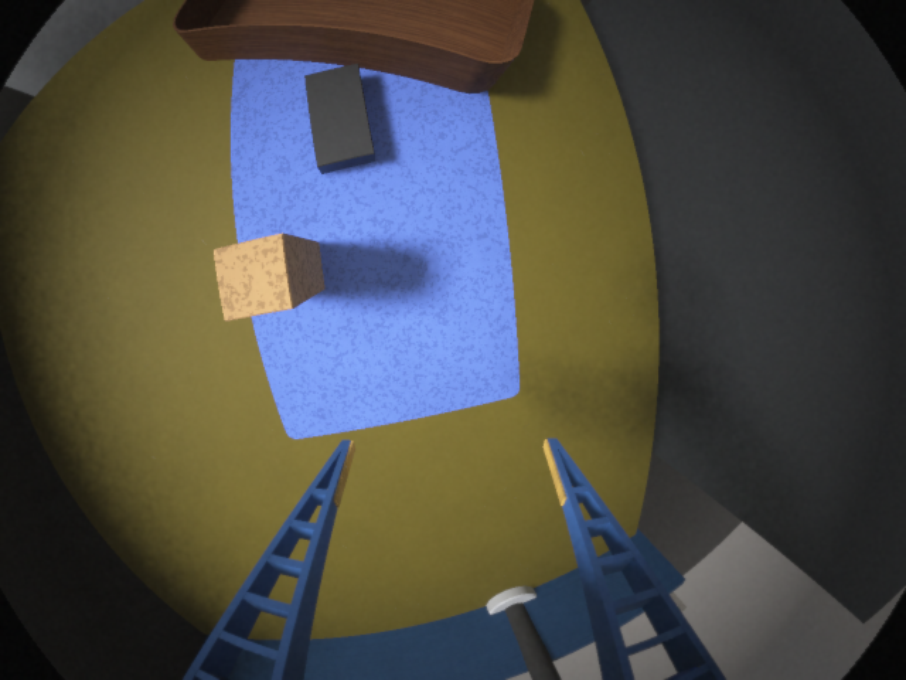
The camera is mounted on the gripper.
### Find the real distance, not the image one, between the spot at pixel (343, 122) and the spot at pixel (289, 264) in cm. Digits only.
13

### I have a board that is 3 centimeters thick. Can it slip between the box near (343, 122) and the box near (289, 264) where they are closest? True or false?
True

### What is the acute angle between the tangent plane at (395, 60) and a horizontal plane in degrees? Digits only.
90

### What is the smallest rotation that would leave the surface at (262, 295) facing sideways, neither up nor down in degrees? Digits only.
90

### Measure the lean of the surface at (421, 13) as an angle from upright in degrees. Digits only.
90

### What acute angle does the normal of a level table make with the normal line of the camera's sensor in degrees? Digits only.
20

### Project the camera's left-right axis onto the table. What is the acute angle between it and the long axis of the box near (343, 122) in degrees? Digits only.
78

